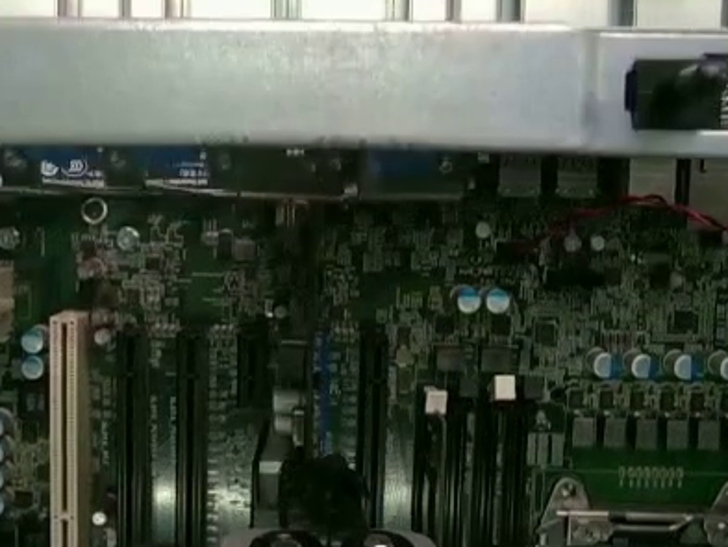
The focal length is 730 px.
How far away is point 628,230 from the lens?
253 millimetres

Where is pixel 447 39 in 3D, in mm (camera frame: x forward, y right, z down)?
(96, 11, -30)

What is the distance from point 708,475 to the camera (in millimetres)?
262

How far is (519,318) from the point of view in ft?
0.830

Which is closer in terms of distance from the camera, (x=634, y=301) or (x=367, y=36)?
(x=367, y=36)

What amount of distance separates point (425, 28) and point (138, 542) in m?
0.214

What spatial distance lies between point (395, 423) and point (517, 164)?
94 mm

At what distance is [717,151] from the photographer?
0.101m

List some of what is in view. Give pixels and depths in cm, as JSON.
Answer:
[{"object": "motherboard", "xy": [521, 286], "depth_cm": 25.2}, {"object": "processor socket", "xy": [651, 520], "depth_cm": 25.9}]

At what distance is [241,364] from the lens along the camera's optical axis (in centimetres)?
24.5

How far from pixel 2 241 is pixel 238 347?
0.290 ft

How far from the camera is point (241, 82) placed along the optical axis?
9.4cm

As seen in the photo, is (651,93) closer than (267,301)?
Yes

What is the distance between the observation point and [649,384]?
257mm

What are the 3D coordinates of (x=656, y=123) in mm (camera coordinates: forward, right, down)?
(100, 38, -20)

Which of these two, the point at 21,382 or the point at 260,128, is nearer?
the point at 260,128

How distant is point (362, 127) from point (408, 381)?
0.166 m

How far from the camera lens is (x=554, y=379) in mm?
255
